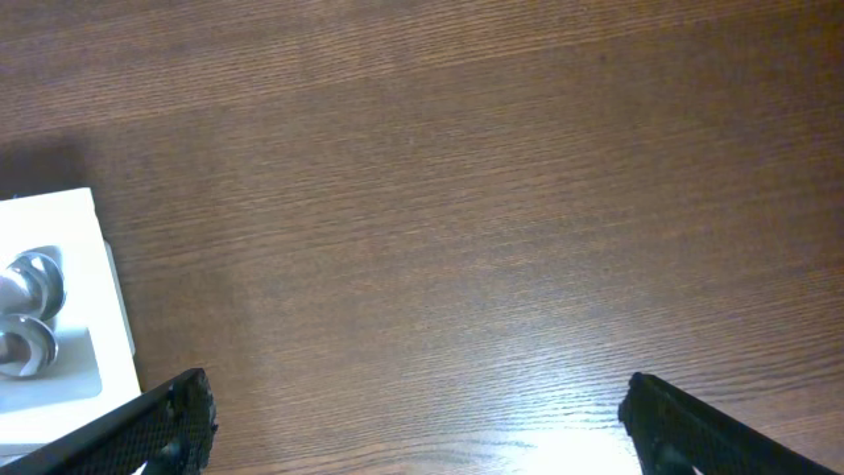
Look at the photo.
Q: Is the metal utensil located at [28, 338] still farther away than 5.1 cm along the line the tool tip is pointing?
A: Yes
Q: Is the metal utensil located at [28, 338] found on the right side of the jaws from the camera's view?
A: No
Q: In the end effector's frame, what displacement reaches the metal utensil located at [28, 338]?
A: 22.9 cm left, 8.7 cm down and 12.7 cm forward
